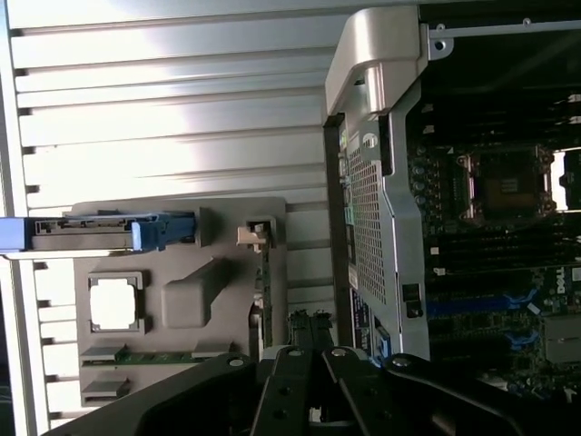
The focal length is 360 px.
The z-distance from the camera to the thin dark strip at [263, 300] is 29.0 cm.
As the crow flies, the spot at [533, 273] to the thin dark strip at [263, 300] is 27.5 cm.
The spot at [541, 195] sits 35.1 cm from the camera.
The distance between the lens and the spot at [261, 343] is 29.4 cm.
